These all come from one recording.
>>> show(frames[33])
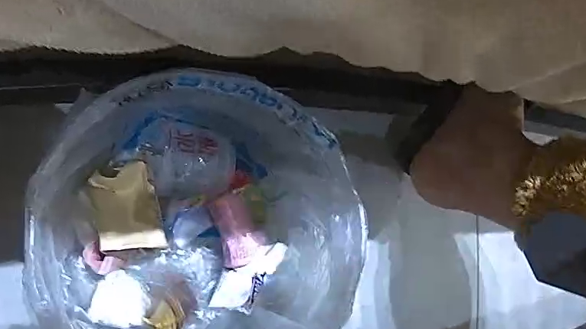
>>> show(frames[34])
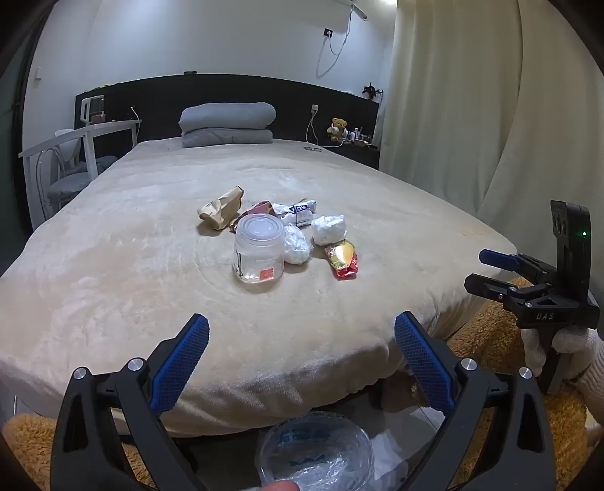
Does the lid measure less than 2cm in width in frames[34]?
no
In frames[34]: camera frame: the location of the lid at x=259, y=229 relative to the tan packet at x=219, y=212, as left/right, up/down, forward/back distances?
8.7cm right / 3.9cm down / 8.8cm back
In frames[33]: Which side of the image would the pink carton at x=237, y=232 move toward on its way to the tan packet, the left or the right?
left
